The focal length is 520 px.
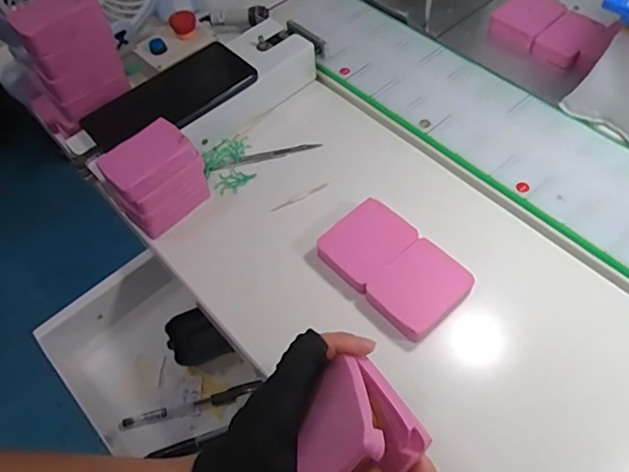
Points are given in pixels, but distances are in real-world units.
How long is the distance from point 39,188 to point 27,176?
0.184 feet

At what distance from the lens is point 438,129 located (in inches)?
20.14

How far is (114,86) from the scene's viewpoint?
51.1 cm

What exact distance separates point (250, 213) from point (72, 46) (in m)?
0.217

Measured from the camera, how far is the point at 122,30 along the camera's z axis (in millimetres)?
584

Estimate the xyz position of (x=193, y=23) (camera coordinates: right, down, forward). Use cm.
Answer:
(-13.6, -23.9, 58.0)

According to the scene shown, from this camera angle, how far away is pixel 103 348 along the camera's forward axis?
54.1cm

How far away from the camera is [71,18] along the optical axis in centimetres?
44.8

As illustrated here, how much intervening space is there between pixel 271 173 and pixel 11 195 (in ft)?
4.426

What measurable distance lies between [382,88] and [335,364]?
0.335 m

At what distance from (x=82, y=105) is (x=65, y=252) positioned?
112.3 cm

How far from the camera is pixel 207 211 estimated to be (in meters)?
0.487

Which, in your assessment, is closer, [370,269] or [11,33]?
[370,269]

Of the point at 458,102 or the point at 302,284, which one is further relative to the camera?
the point at 458,102

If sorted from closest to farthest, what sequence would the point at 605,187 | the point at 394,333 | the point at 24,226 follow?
1. the point at 394,333
2. the point at 605,187
3. the point at 24,226

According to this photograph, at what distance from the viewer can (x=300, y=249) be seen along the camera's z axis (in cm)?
45.6

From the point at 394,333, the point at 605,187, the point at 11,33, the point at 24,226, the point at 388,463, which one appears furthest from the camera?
the point at 24,226

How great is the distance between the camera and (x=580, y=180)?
1.504ft

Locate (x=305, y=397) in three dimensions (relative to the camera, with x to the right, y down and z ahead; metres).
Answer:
(-0.005, 0.097, 0.311)

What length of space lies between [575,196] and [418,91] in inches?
7.41

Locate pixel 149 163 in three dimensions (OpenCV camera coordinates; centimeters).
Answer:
(-13.5, -5.9, 42.3)

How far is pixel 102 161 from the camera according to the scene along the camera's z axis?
431 mm
